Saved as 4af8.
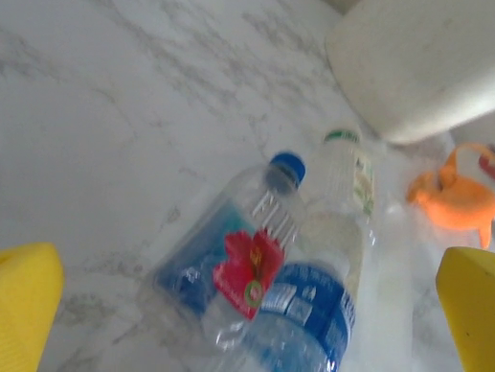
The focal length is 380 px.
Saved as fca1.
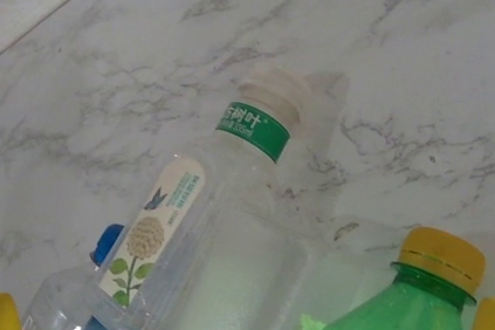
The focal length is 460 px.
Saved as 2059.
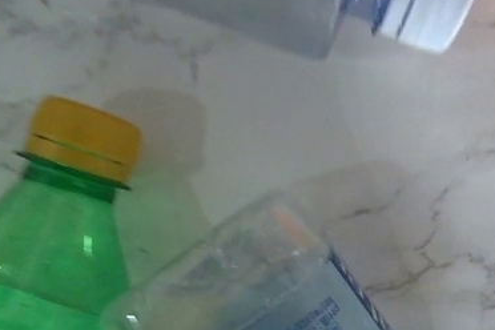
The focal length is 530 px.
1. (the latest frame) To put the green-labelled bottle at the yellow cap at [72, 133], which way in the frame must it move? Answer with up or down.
up
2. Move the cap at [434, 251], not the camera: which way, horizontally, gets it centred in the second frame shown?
left
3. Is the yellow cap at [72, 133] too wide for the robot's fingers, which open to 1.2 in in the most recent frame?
No.
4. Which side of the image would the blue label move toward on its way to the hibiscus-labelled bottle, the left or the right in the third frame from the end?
left
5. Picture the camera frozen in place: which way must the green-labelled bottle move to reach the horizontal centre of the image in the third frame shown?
right
